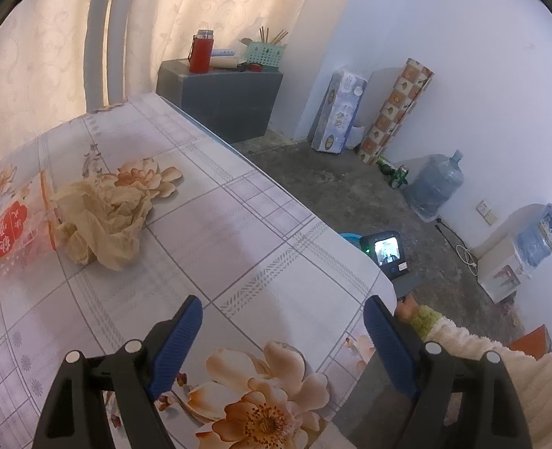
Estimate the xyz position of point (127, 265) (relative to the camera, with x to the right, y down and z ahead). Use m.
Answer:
(-0.128, 0.034, 0.172)

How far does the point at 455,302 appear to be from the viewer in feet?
2.881

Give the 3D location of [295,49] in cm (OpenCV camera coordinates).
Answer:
(9.5, -93.0, 99.6)

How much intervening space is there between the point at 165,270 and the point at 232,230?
0.075 metres

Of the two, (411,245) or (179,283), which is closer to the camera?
(179,283)

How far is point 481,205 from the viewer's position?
1.073 meters

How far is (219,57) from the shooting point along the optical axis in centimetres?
79.8

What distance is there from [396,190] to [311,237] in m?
1.313

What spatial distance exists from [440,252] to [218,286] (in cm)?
132.7

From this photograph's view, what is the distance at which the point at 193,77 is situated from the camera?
2.339ft

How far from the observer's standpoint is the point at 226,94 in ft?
2.871

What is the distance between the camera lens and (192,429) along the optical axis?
0.106 metres

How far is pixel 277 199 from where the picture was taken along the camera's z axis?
0.272m

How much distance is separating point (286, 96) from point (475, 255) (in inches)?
64.03

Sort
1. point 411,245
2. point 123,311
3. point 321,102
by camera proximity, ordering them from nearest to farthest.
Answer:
point 123,311, point 411,245, point 321,102

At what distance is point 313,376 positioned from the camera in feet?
0.497

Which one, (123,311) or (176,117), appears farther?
(176,117)
